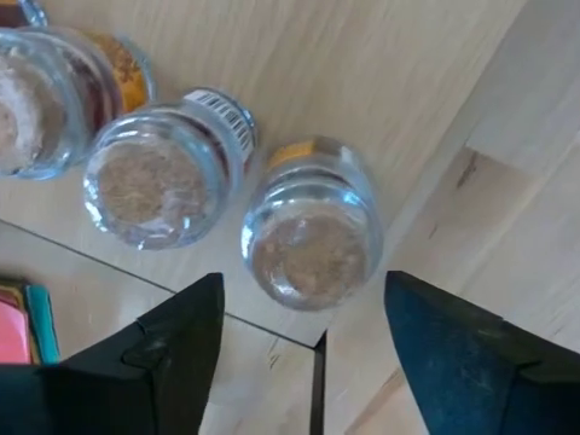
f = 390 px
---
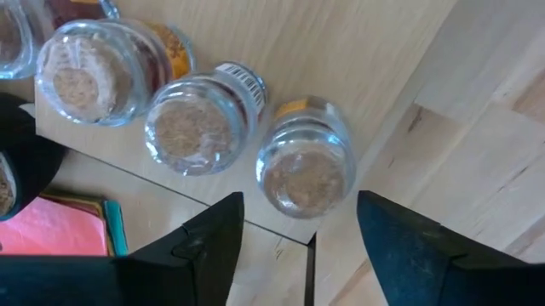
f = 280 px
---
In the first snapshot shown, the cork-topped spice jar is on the left.
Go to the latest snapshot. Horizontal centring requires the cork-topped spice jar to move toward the right.
